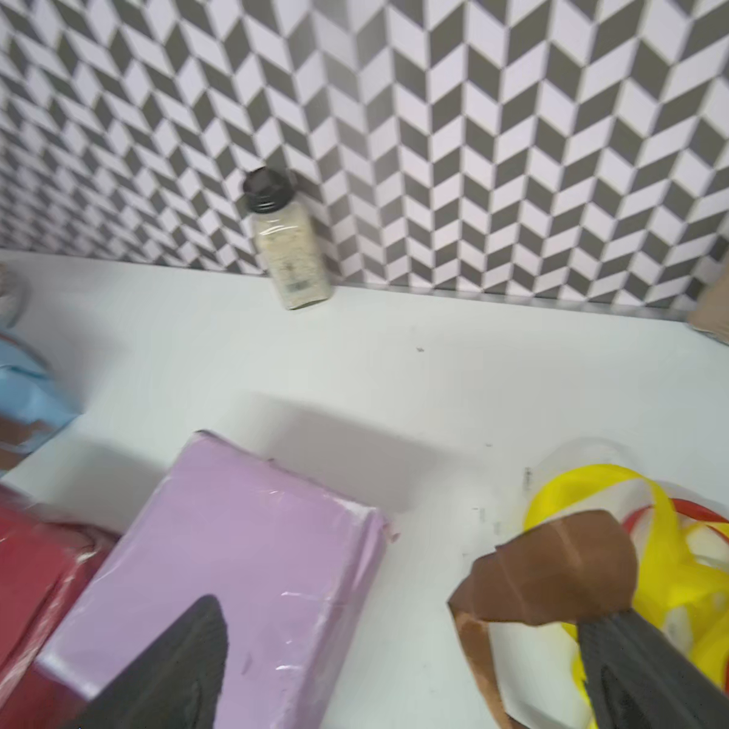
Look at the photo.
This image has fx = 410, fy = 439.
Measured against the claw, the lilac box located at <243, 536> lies left.
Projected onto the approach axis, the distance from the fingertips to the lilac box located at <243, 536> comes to 10.2 cm.
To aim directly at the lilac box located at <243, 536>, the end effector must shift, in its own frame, down.
